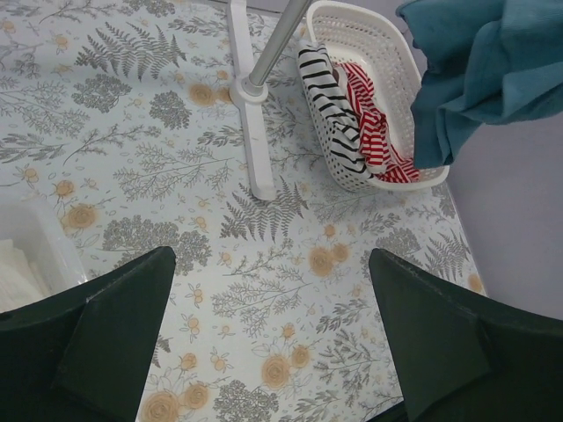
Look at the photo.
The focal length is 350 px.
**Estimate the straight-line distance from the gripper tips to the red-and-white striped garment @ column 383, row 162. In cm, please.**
38.8 cm.

